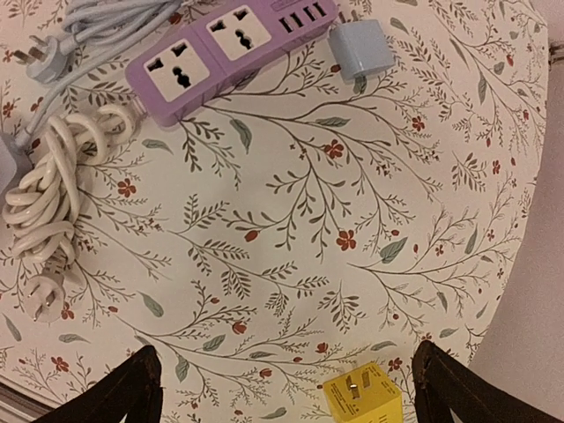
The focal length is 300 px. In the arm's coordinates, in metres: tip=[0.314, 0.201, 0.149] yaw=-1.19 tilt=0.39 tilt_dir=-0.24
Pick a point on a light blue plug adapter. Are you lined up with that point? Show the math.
Light blue plug adapter: at (361, 48)
Going straight down, the gripper lands at: (243, 257)
Error right in the image ≈ 0.091 m
Error up in the image ≈ 0.161 m
Image right, in the arm's axes = (cos(yaw), sin(yaw)) = (cos(-1.19), sin(-1.19)) = (0.372, -0.928)
Image up, in the arm's axes = (-sin(yaw), cos(yaw)) = (0.928, 0.372)
Move = error right × image right + error up × image up = 0.091 × (0.372, -0.928) + 0.161 × (0.928, 0.372) = (0.183, -0.025) m
Target = tip + move = (0.314, 0.201) + (0.183, -0.025) = (0.497, 0.176) m
Distance to move = √(0.183² + (-0.025)²) = 0.185 m
Lined up (within 0.02 m)? 0.185 ≥ 0.02, so no
